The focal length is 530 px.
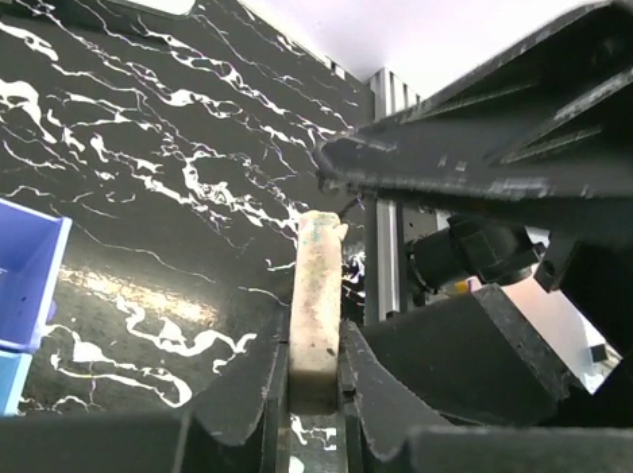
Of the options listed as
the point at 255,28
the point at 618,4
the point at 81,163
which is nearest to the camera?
the point at 618,4

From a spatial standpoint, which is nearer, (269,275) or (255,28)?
(269,275)

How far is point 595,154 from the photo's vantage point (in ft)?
0.36

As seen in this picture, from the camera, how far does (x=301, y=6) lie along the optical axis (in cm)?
69.9

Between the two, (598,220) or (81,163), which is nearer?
(598,220)

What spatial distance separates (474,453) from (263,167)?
0.49 m

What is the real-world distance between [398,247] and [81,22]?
1.249ft

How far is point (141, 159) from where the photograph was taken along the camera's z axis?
1.384 ft

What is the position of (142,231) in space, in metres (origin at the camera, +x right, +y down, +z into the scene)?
(-0.131, -0.004, 0.397)

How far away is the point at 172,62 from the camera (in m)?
0.49

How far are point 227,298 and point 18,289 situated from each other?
0.16 metres

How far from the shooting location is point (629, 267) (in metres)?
0.16

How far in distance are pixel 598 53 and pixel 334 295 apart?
87 millimetres

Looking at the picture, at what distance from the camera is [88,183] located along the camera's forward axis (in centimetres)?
38.3

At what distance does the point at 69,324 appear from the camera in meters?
0.33

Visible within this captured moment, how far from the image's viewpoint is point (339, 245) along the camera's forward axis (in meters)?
0.14

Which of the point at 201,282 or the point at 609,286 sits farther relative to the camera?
the point at 201,282

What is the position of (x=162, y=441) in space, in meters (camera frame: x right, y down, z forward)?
(-0.012, 0.016, 0.040)

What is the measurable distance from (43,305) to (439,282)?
0.43 metres

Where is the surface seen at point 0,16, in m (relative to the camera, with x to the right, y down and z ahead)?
(-0.229, -0.159, 0.389)

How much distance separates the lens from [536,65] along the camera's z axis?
0.12m

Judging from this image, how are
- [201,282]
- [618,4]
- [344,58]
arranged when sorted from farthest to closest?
1. [344,58]
2. [201,282]
3. [618,4]

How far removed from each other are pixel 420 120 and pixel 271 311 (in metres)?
0.35
